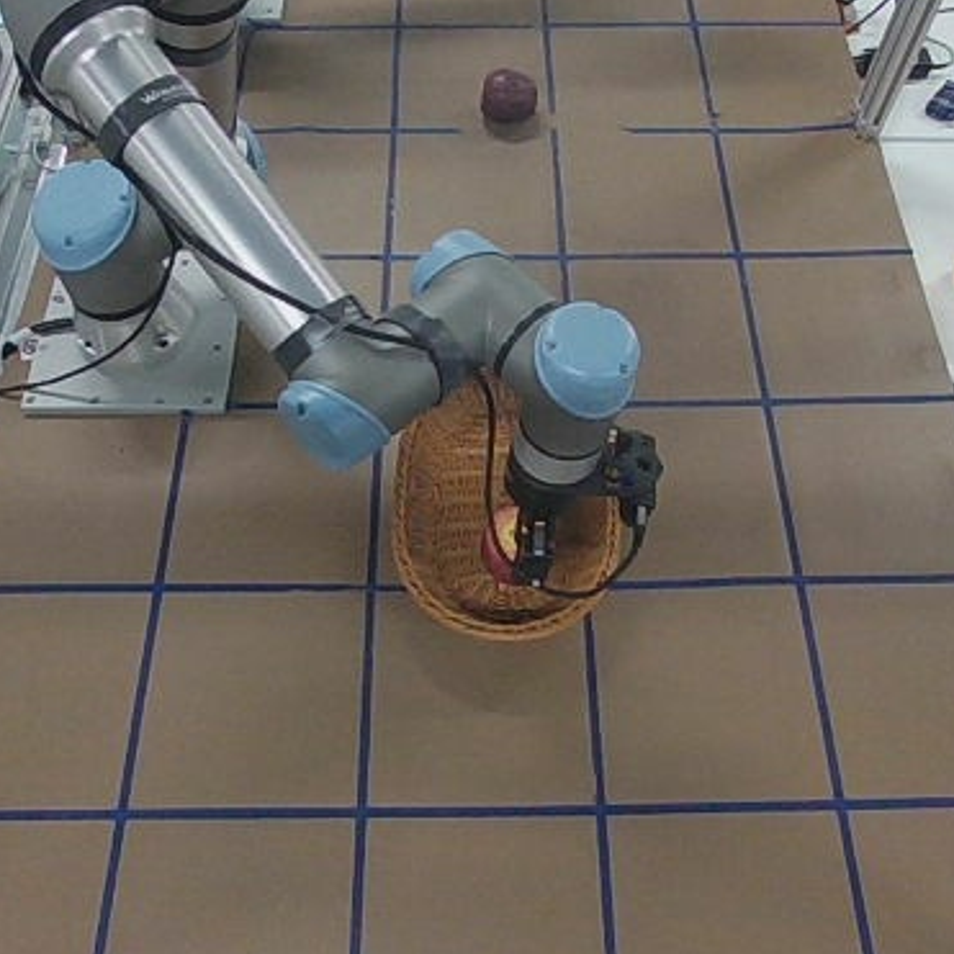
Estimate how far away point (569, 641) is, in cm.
102.8
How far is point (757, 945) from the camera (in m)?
0.882
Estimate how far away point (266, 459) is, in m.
1.148
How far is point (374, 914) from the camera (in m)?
0.897
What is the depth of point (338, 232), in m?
1.326
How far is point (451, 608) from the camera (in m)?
0.981
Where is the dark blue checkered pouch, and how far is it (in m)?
(947, 104), 1.522 m
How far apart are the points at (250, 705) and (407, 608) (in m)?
0.194
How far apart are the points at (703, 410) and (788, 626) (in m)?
0.284
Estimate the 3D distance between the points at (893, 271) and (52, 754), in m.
1.178
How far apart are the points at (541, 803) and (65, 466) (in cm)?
67.6
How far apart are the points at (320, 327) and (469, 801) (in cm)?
52.8
